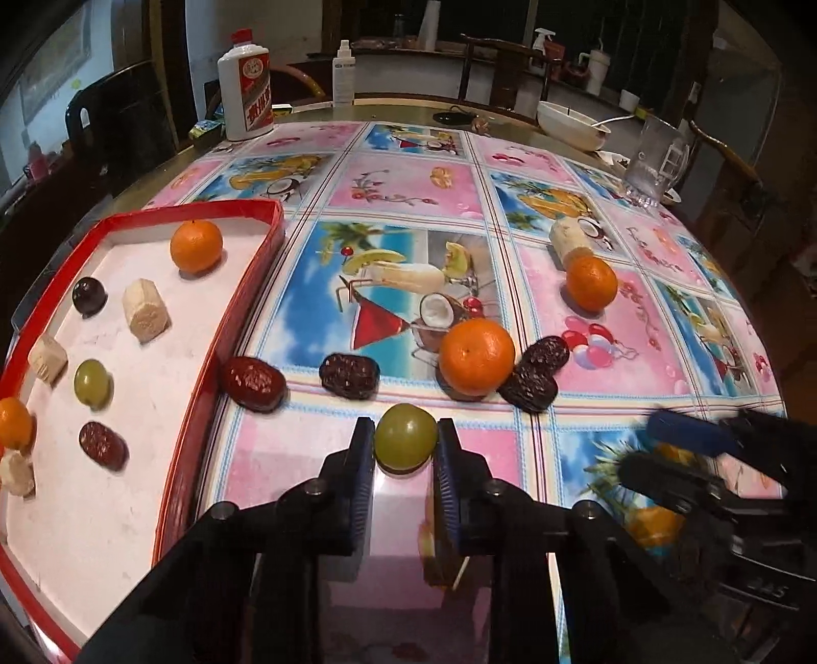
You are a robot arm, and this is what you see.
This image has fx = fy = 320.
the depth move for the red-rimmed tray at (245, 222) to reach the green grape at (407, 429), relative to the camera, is closer
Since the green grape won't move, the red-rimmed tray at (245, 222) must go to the right in the image to meet it.
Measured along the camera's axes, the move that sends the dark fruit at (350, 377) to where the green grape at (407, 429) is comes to 0.9 inches right, 0.7 inches down and 0.8 inches back.
